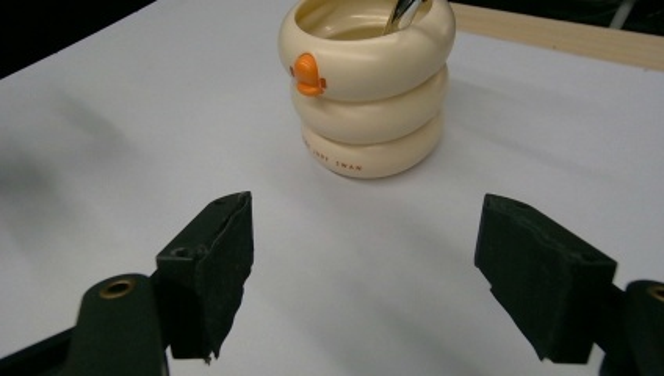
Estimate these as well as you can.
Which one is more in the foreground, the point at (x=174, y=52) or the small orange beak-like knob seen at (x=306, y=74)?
The small orange beak-like knob seen at (x=306, y=74)
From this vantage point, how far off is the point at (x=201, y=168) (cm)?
~27.0 centimeters
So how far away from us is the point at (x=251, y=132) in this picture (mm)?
~286 millimeters
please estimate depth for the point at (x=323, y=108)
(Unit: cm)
~19.4 centimeters
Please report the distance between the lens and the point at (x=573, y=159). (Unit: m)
~0.216 meters
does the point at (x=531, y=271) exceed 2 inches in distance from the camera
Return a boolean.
True
